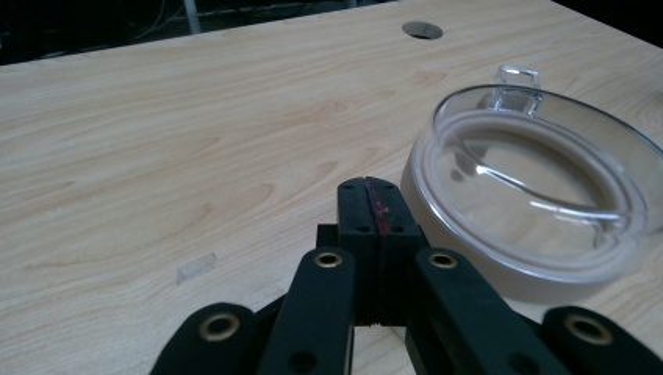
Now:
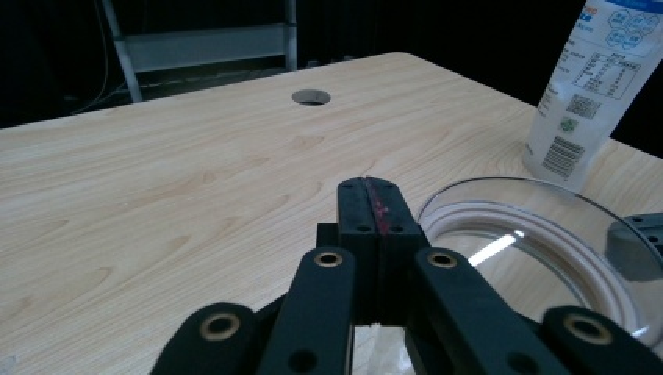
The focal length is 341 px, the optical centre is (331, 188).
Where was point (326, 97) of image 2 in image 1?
[435, 31]
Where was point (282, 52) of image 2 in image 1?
out of view
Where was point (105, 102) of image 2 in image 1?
[161, 29]
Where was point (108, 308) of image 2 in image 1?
[280, 222]
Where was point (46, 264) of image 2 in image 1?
[212, 177]
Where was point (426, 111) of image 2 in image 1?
[548, 53]
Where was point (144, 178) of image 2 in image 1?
[278, 103]
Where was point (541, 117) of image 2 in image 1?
out of view
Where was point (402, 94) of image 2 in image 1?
[519, 32]
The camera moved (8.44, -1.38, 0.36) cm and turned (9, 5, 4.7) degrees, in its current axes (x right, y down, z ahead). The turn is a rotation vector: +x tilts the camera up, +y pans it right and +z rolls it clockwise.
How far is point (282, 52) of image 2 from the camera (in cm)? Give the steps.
Match in image 1: out of view, so can't triangulate
Estimated depth ≈ 166.5 cm
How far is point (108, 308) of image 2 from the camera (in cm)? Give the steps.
Match in image 1: (280, 222)
Lens distortion: small
With the camera's turn undone = (280, 222) rotated by (-9, -5, -4.7) degrees = (252, 284)
Disparity in x = 252 - 108 = 144 px
Pixels from centre = 252 - 331 = -79 px
Depth = (focal length × move right - pixels from centre × move ahead) / disparity = (341 × 8.44 - (-79) × 0.36) / 144 = (2878.04 - (-28.44)) / 144 = 2906.48 / 144 = 20.2 cm
